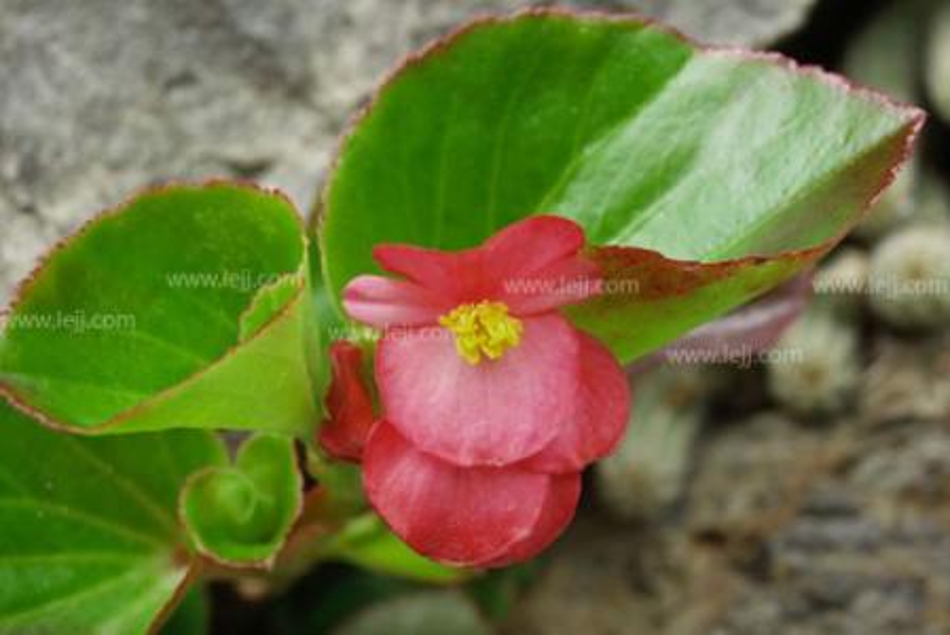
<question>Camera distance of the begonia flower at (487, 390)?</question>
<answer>216mm.</answer>
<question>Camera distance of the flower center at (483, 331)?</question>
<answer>216mm.</answer>
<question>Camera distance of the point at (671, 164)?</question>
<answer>241mm.</answer>
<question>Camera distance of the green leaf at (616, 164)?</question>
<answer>242mm.</answer>
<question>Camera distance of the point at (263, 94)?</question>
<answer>285mm.</answer>
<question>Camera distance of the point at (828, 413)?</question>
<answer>297mm.</answer>
